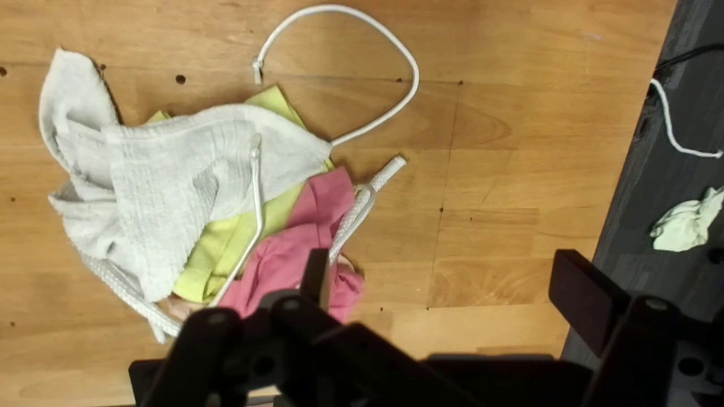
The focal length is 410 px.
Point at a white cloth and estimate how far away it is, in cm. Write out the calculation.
Position in the image: (680, 232)
Opposite edges: (681, 202), (702, 244)
Span in the image = sqrt((702 - 681)^2 + (244 - 202)^2) = 47 px
True span: about 20.7 cm
Depth = focal length * true span / span in the image = 410 * 20.7 / 47 = 180.6 cm
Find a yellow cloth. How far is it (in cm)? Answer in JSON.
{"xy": [227, 235], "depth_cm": 40.0}
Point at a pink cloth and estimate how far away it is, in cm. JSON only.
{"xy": [278, 258], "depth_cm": 38.9}
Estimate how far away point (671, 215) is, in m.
1.771
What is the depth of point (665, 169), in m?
1.703
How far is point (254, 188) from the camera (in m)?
0.393
